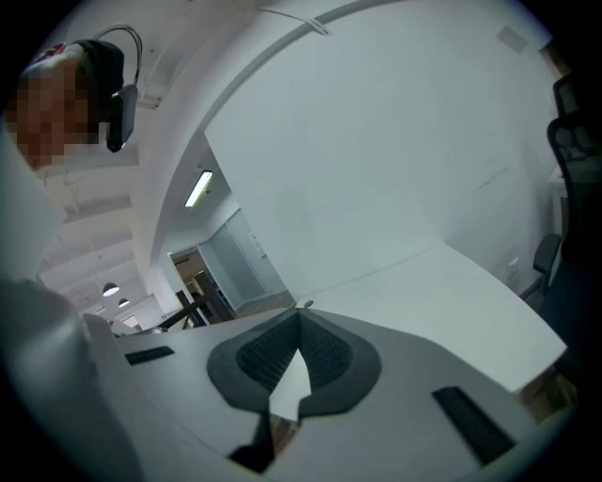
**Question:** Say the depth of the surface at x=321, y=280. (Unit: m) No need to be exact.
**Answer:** Approx. 0.77 m.

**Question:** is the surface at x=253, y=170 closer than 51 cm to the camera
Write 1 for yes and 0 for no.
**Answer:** 0

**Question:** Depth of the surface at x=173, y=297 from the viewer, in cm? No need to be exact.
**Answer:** Approx. 280 cm.

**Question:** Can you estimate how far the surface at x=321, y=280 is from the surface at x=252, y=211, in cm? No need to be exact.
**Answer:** Approx. 56 cm.

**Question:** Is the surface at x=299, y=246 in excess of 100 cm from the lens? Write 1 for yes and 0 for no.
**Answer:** 0

